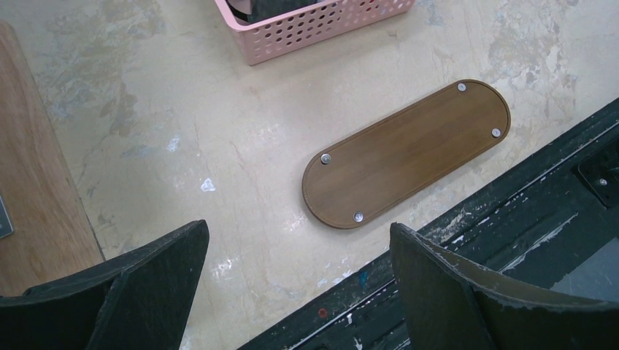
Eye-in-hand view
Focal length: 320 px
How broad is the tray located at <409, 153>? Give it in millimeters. It's about 100 mm across.
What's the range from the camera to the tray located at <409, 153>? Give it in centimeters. About 39.4 cm.
